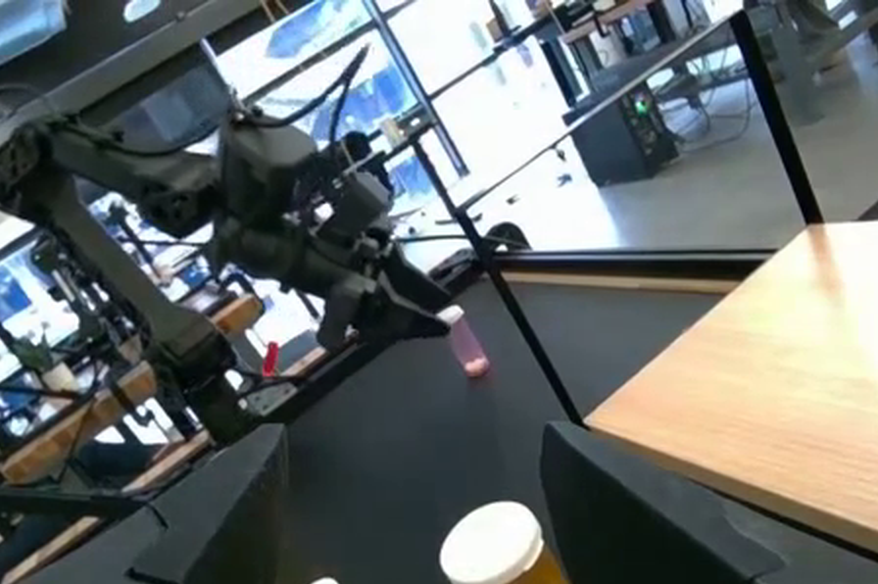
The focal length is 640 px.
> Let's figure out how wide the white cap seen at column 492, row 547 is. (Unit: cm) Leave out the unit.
4.3
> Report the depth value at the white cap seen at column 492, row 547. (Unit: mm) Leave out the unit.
262
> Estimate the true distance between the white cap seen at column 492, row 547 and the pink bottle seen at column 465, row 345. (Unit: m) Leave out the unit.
0.344
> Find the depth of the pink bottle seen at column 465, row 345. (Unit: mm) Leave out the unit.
593
